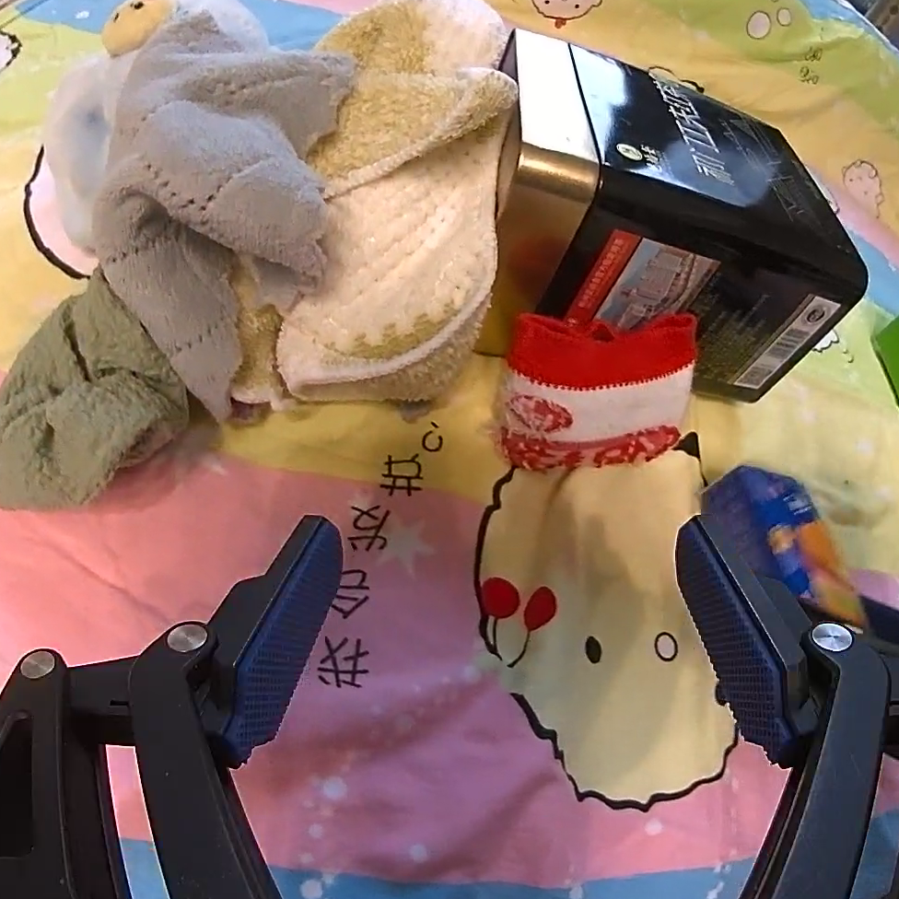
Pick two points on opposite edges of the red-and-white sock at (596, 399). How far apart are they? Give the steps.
Real span ≈ 4.8 cm
Edges: (596, 323), (596, 465)
Apparent span = 465 − 323 = 142 px
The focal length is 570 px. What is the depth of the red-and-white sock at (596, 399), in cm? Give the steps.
Depth = focal length × real span / apparent span = 570 × 4.8 / 142 = 19.3 cm
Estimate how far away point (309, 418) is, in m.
0.177
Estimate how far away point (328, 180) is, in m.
0.162
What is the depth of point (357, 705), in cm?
12.5
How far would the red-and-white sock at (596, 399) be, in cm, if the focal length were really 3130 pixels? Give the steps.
Depth = focal length × real span / apparent span = 3130 × 4.8 / 142 = 105.8 cm
